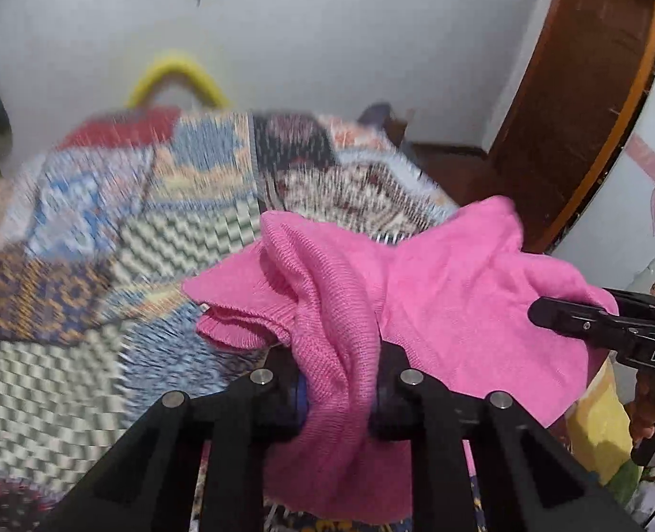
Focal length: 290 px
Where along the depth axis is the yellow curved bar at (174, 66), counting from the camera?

84 cm

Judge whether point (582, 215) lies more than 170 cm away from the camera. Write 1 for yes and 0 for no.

0

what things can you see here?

knit garment, patchwork bedspread, black grippers, yellow curved thing, brown door

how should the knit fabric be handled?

grip it gently and don't stretch it

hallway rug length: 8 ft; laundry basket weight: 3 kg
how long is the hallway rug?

8 ft

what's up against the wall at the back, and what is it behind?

a yellow curved thing is by the wall, behind the far edge of the bed.

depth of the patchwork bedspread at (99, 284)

29 cm

